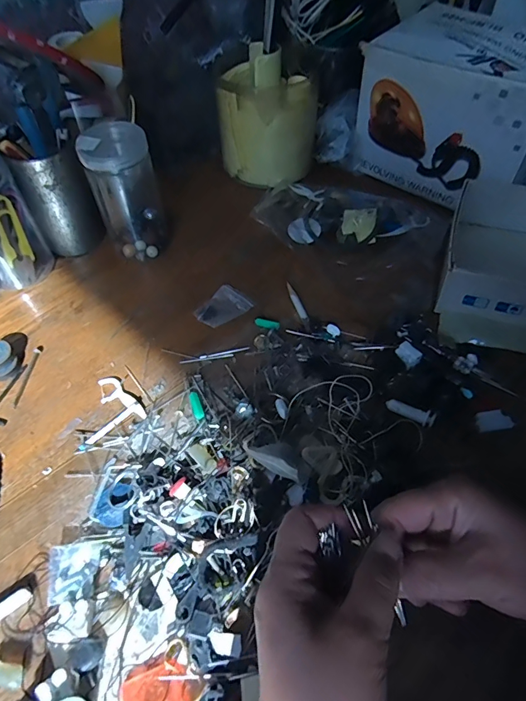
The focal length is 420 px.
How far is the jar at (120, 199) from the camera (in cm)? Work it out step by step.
Edges: (103, 120), (149, 258)
True size ≈ 15.1 cm
Size in the image = √((149 - 103)² + (258 - 120)²) = 145 px
Depth = focal length × true size / size in the image = 420 × 15.1 / 145 = 43.7 cm
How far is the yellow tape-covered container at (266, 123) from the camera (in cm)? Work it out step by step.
Edges: (261, 42), (261, 187)
True size ≈ 18.1 cm
Size in the image = 187 - 42 = 145 px
Depth = focal length × true size / size in the image = 420 × 18.1 / 145 = 52.4 cm
